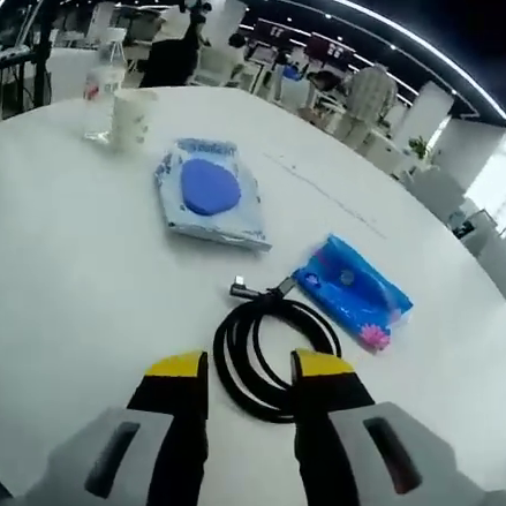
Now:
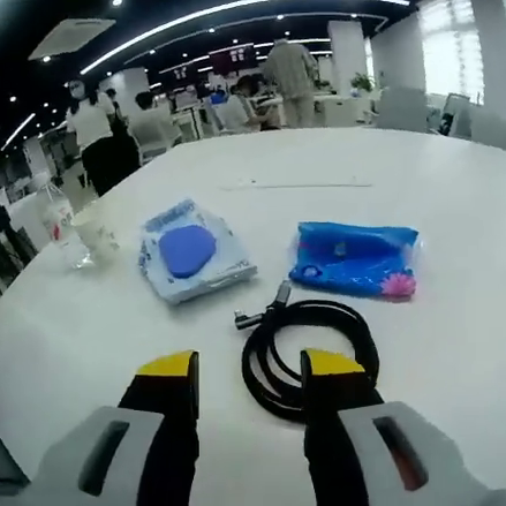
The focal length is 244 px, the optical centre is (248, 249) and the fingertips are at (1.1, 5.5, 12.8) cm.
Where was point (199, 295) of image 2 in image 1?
[203, 239]
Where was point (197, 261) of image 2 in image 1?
[215, 204]
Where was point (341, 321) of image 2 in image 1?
[317, 336]
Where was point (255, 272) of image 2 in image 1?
[267, 250]
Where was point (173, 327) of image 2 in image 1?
[164, 257]
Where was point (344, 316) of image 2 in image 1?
[323, 334]
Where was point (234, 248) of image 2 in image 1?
[256, 215]
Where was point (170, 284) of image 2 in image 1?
[180, 210]
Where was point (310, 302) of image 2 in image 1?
[303, 307]
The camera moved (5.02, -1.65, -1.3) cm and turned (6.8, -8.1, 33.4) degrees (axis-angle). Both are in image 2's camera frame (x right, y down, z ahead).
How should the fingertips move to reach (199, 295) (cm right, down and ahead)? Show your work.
Match in image 1: (203, 239)
Lens distortion: small
Without the rotation = (203, 239) rotated by (-6.8, 8.1, -33.4) degrees = (246, 283)
Disparity in x = 246 − 199 = 47 px
Pixels from centre = 246 − 248 = -2 px
Depth = (focal length × move right − pixels from centre × move ahead) ÷ disparity = (244 × 5.02 − (-2) × (-1.3)) ÷ 47 = (1224.88 − 2.6) ÷ 47 = 1222.28 ÷ 47 = 26.0 cm
Right of the camera ≈ -5.4 cm
Down from the camera ≈ 5.1 cm
From the fingertips = (right, down, depth) − fingertips = (-5.4, 5.1, 26.0) − (1.1, 5.5, 12.8) = (-6.5, -0.4, 13.2) cm
If I closed now, would that point be between the fingertips? no
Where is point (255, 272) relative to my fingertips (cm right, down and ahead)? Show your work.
Match in image 1: (267, 250)
Lens distortion: small
Without the rotation = (267, 250) rotated by (-6.8, 8.1, -33.4) degrees = (306, 257)
Disparity in x = 306 − 255 = 51 px
Pixels from centre = 306 − 248 = 58 px
Depth = (focal length × move right − pixels from centre × move ahead) ÷ disparity = (244 × 5.02 − 58 × (-1.3)) ÷ 51 = (1224.88 − (-75.4)) ÷ 51 = 1300.28 ÷ 51 = 25.5 cm
Right of the camera = (x − centre x) × depth ÷ focal length = (255 − 248) × 25.5 ÷ 244 = 0.7 cm
Down from the camera = (y − centre y) × depth ÷ focal length = (272 − 249) × 25.5 ÷ 244 = 2.4 cm
From the fingertips = (right, down, depth) − fingertips = (0.7, 2.4, 25.5) − (1.1, 5.5, 12.8) = (-0.4, -3.1, 12.7) cm
If I closed now, would that point be between the fingertips? no
